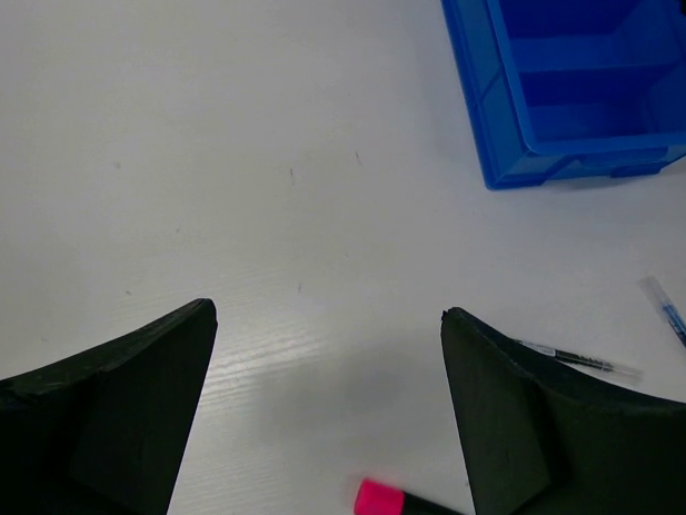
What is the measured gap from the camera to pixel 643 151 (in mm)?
356

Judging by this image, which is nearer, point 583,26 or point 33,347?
point 33,347

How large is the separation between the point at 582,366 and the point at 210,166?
0.38m

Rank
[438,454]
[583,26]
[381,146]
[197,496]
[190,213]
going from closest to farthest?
[197,496]
[438,454]
[190,213]
[381,146]
[583,26]

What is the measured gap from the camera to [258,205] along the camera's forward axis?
38.8 centimetres

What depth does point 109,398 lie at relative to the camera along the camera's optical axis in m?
0.08

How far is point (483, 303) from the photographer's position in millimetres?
386

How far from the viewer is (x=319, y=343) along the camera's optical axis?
0.36 m

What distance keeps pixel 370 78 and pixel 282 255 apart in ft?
0.66

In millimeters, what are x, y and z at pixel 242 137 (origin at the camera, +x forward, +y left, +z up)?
(403, 92, 110)

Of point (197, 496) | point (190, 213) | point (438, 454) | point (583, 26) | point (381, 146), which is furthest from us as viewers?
point (583, 26)

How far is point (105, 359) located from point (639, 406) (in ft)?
0.32

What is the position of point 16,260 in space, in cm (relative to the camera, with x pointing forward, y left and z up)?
(35.4, 26.8, -0.3)

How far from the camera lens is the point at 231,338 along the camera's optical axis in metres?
0.36

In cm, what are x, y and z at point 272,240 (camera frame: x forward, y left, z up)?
(38.1, 6.1, 1.4)

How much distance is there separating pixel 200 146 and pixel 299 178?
3.71 inches

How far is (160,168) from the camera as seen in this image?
387 millimetres

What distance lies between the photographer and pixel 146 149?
390 millimetres

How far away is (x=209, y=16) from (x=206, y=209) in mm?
204

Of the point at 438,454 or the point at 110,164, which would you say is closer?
the point at 438,454

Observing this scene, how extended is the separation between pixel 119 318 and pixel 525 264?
13.97 inches

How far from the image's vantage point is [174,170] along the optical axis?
0.39 metres

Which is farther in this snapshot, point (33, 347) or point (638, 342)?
point (638, 342)
